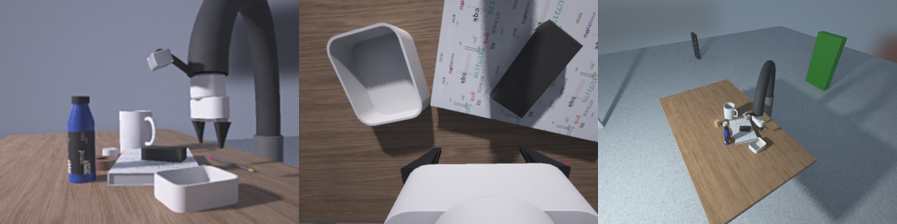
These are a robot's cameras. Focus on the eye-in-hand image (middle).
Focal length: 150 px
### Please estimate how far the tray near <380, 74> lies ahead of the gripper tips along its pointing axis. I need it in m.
Approx. 0.053m.

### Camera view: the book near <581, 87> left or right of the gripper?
Right.

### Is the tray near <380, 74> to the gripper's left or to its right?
Going by the photo, left.

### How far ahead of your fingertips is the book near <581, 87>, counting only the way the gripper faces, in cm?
Roughly 2.7cm.

